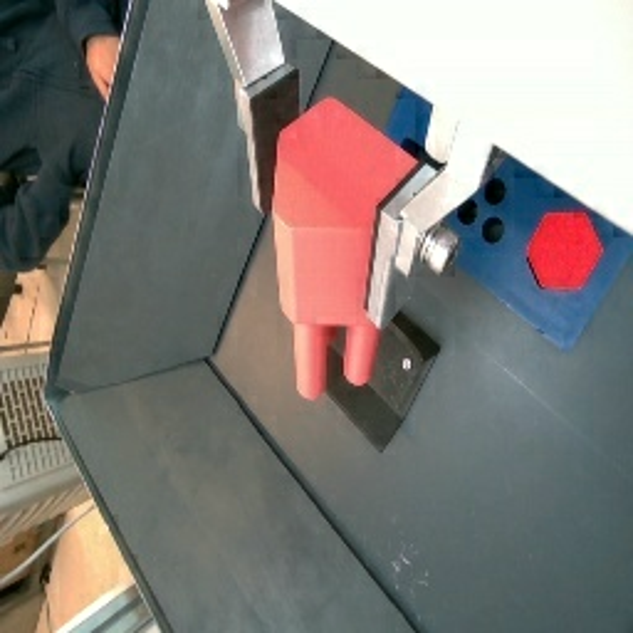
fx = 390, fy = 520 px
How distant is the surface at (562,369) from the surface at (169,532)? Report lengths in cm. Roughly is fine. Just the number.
48

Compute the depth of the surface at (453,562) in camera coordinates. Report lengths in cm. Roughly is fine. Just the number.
43

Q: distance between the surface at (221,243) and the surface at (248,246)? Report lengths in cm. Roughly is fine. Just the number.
4

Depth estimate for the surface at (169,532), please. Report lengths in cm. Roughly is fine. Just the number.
51

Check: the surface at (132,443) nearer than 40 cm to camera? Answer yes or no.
no

